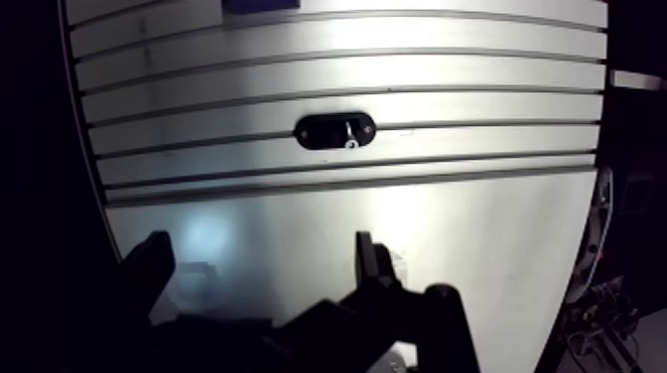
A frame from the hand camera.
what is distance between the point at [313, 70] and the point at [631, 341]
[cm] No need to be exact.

Close to 240 centimeters.

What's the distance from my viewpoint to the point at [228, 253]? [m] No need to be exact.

That's 0.56 meters.

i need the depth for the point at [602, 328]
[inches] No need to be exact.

Its depth is about 66 inches.

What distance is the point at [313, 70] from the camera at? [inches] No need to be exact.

Estimated at 18 inches.

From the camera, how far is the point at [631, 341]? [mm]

Depth: 1624 millimeters.

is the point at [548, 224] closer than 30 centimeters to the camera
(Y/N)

N

